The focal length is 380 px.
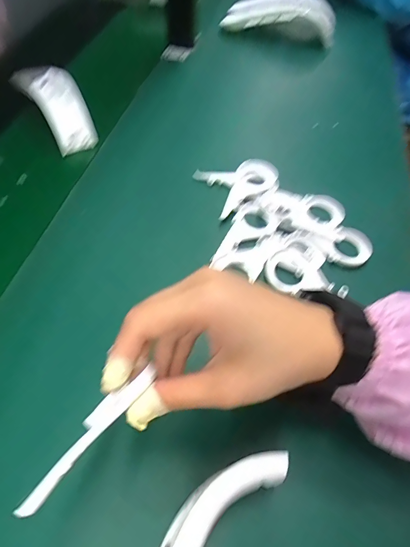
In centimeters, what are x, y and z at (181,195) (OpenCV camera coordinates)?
(-2.8, -9.1, 43.9)

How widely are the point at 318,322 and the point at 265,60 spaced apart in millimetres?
656

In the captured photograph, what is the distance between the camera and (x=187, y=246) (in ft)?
1.251

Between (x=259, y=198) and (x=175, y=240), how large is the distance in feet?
0.368

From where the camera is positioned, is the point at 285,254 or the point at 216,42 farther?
the point at 216,42

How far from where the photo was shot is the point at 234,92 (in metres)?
0.727

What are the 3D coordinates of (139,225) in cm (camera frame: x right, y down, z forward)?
(-6.9, -5.1, 40.0)

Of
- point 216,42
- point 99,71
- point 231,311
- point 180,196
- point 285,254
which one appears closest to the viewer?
point 231,311

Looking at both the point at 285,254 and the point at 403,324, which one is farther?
the point at 285,254

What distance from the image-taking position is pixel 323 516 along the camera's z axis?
0.275 meters

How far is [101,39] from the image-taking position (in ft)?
2.069

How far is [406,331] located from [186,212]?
257 millimetres

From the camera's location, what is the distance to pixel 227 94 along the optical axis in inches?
28.75

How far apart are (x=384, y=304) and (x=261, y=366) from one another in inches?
4.17

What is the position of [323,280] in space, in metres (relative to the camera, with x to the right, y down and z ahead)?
(0.114, 0.007, 0.362)

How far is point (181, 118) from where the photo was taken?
697 millimetres

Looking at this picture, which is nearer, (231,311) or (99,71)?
(231,311)

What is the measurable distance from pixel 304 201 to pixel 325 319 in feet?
0.803

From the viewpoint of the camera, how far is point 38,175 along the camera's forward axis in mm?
457

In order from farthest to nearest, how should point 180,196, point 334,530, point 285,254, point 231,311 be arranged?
1. point 180,196
2. point 285,254
3. point 334,530
4. point 231,311

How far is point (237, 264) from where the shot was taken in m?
0.374

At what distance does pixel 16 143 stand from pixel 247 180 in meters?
0.282

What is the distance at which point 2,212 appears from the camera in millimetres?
441
